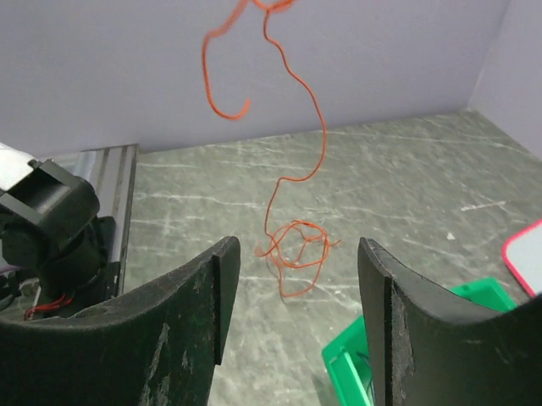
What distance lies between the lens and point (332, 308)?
0.421 m

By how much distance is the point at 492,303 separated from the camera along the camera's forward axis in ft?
1.088

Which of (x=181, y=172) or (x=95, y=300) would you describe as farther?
(x=181, y=172)

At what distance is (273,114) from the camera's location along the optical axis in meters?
0.704

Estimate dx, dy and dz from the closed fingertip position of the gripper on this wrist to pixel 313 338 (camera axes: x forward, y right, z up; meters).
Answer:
(0.246, 0.036, -0.129)

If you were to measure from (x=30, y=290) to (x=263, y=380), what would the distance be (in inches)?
11.93

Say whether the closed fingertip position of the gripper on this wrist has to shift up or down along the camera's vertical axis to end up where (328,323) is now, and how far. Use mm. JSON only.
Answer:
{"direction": "down", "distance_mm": 117}

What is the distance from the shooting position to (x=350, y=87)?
0.699 meters

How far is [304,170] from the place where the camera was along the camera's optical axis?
62.3 cm

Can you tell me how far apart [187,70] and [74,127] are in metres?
0.215

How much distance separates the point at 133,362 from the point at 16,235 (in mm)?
359

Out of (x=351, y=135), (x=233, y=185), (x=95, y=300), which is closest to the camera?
(x=95, y=300)

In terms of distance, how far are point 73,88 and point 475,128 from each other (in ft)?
2.401

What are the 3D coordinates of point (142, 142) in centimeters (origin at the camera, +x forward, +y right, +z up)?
(69.4, -23.0, 11.0)

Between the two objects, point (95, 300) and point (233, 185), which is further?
point (233, 185)

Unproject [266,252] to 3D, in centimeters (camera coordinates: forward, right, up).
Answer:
(49.2, -0.5, -6.5)

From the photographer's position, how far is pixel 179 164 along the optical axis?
0.651 meters

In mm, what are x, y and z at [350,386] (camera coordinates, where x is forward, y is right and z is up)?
(315, 70, -161)

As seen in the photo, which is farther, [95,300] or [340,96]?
[340,96]

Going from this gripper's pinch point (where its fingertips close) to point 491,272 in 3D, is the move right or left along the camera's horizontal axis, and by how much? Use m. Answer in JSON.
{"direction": "right", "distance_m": 0.272}

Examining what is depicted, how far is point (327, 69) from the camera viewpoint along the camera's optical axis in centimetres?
66.8

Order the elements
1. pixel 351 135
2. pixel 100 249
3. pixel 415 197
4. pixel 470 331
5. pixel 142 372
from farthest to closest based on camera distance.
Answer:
pixel 351 135 > pixel 415 197 > pixel 100 249 > pixel 142 372 > pixel 470 331

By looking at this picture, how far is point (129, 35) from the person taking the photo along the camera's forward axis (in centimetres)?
57.5

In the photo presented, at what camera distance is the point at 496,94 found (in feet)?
2.315

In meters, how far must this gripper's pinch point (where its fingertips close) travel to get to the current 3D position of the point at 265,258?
0.339

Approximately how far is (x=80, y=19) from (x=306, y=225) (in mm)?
435

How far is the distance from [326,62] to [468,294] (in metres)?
0.482
